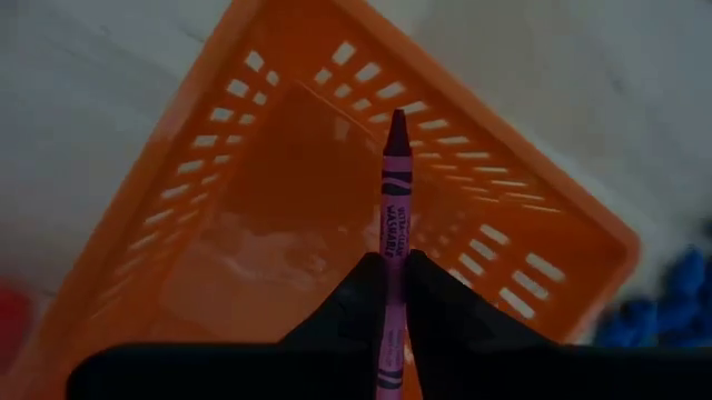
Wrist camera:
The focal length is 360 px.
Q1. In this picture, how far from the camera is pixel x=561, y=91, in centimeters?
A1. 13.6cm.

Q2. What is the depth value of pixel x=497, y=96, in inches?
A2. That's 5.2in.

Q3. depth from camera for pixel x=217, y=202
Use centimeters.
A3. Its depth is about 12.3cm.

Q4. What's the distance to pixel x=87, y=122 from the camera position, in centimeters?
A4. Pixel x=87, y=122 sits about 11.3cm away.

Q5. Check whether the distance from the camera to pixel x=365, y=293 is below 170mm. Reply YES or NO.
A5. YES

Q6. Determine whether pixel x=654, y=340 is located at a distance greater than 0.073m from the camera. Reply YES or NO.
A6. YES

